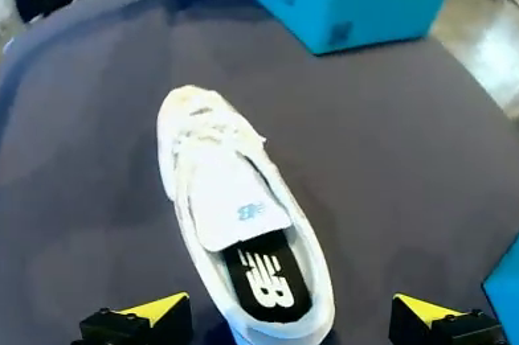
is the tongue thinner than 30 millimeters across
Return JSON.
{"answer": false}
